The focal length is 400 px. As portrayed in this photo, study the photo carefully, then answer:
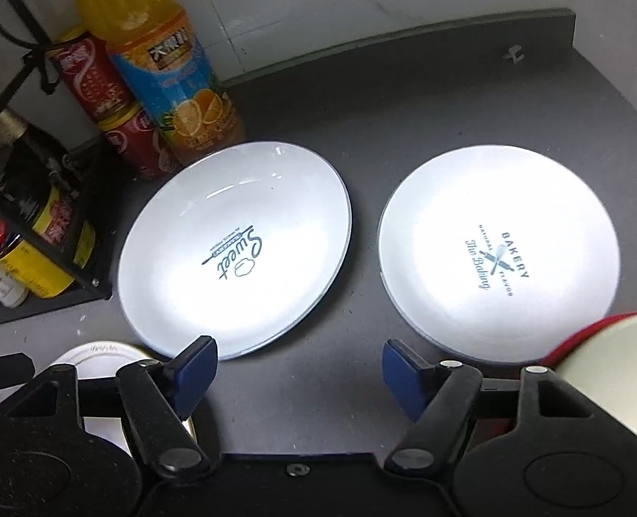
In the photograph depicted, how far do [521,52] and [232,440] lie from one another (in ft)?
1.614

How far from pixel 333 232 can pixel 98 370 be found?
222 mm

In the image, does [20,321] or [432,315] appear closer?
[432,315]

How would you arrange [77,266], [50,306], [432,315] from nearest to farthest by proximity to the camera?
[432,315]
[77,266]
[50,306]

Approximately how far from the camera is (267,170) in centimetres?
34.3

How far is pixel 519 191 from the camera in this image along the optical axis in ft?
0.899

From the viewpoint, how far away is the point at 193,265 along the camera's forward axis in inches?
13.07

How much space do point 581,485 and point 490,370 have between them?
199 millimetres

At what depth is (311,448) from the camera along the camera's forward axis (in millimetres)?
236

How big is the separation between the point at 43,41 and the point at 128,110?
0.133 m

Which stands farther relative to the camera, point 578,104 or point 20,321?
point 20,321

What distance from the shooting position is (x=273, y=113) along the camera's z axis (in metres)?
0.423

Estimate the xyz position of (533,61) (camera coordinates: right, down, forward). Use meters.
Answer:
(0.257, -0.230, 0.373)

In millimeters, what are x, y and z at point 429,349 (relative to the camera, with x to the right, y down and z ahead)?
(74, 60, 250)

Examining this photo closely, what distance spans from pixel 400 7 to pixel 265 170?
9.13 inches

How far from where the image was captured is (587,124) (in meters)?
0.310

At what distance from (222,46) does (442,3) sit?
245mm

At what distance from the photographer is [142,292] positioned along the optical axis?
0.998 ft

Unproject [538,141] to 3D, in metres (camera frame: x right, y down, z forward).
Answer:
(0.206, -0.106, 0.314)

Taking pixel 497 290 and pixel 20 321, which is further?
pixel 20 321

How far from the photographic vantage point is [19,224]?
0.805ft

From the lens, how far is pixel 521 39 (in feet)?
1.204

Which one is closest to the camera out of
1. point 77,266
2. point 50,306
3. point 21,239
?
point 21,239
